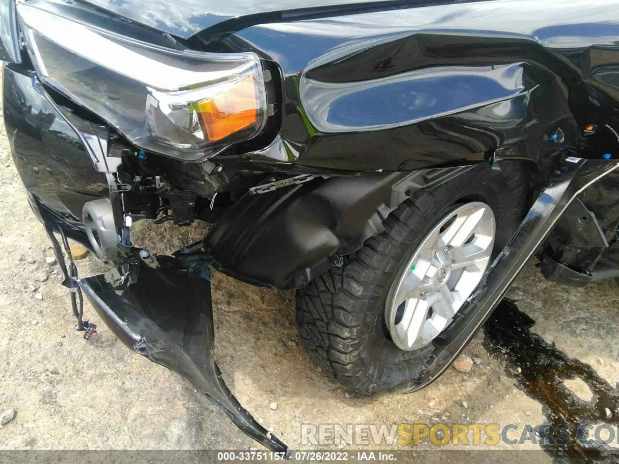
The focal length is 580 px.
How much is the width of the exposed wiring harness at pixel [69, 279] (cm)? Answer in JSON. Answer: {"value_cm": 3.4}
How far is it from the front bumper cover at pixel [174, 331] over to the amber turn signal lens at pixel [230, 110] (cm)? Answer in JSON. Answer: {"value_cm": 55.1}
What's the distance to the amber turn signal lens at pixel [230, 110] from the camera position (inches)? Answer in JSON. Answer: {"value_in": 40.5}
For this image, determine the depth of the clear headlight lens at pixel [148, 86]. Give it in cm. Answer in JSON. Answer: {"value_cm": 102.3}
